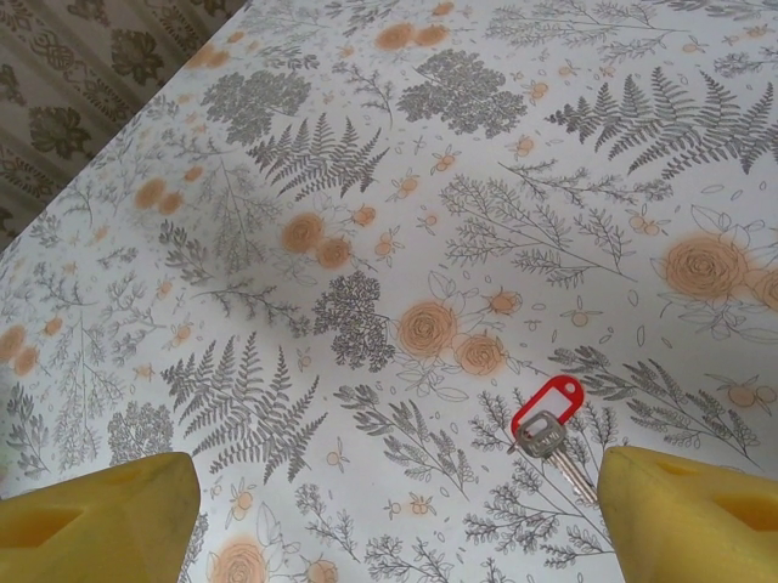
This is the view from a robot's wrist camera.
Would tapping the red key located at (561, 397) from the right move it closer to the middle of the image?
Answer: Yes
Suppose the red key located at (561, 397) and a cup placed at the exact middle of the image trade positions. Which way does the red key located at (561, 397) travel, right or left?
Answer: Left
